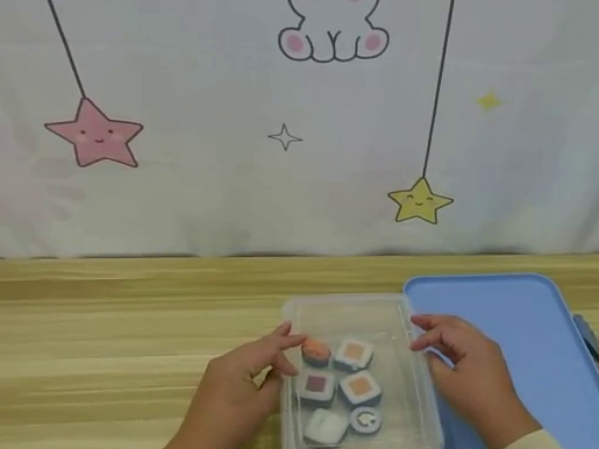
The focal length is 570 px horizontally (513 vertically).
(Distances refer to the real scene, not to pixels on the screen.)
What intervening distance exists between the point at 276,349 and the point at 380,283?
0.307 m

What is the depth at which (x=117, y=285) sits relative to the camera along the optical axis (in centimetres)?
79.0

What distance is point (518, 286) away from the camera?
73.6cm

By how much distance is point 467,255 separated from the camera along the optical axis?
2.766ft

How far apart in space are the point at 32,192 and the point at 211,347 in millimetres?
305

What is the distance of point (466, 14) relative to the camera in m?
0.587

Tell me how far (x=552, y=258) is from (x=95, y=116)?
660mm

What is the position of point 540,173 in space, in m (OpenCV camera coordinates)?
(0.316, -0.074, 0.720)

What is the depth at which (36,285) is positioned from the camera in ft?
2.584

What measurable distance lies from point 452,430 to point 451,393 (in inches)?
3.51

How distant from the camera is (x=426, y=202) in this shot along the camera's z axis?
764 mm

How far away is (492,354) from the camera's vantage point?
0.526 m

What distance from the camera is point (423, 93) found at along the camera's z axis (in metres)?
0.655

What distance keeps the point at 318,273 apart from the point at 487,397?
368mm

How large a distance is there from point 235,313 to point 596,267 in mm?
540

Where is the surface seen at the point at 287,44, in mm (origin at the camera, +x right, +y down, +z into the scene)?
(-10, -204, 610)

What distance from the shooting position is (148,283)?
79.6cm

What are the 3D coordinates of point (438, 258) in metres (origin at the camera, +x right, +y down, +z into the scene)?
(0.211, 0.058, 0.842)
